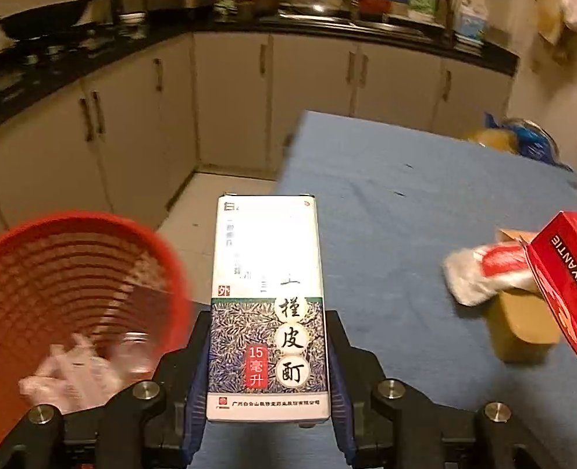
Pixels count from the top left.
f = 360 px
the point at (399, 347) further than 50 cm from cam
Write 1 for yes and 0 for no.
0
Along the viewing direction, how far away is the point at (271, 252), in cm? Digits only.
11.3
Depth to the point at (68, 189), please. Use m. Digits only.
0.804
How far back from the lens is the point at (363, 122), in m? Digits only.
0.602
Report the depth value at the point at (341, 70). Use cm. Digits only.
137.2
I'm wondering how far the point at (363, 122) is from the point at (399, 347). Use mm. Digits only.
449
